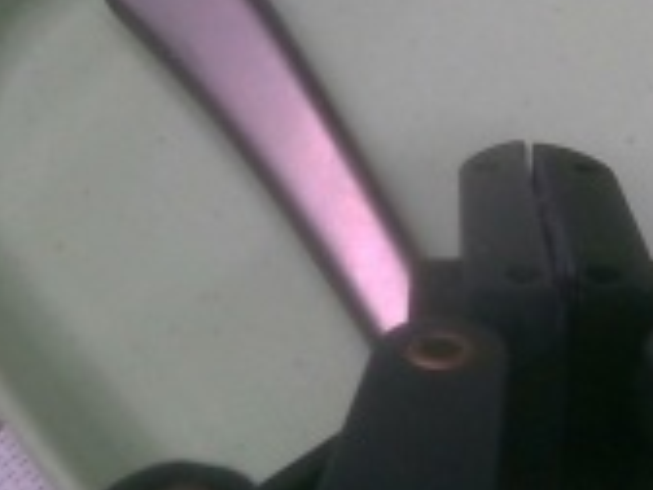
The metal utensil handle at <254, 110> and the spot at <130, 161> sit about 1.9 centimetres from each other.
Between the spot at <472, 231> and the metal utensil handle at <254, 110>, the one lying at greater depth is the metal utensil handle at <254, 110>.
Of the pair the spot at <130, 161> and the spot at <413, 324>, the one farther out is the spot at <130, 161>.
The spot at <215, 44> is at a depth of 12.2 centimetres.
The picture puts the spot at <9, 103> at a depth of 12.8 centimetres.
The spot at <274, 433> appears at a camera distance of 11.4 centimetres.
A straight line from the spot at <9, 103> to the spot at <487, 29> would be 7.0 centimetres long.
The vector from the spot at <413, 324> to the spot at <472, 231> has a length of 1.3 centimetres.
